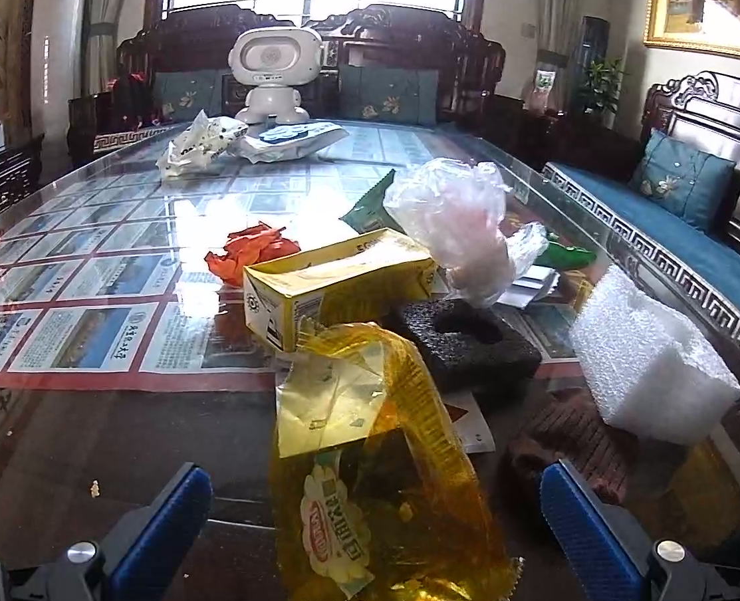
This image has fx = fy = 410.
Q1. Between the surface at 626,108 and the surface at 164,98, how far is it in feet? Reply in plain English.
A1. Somewhere around 8.2 feet.

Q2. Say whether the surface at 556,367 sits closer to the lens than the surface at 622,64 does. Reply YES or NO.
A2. YES

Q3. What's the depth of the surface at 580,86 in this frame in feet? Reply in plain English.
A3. I'd estimate 5.7 feet.

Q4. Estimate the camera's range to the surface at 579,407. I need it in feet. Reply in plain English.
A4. It's about 0.6 feet away.

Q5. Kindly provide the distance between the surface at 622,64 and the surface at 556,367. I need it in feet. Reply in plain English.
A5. Around 7.8 feet.

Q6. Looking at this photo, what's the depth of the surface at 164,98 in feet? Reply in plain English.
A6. 6.1 feet or so.

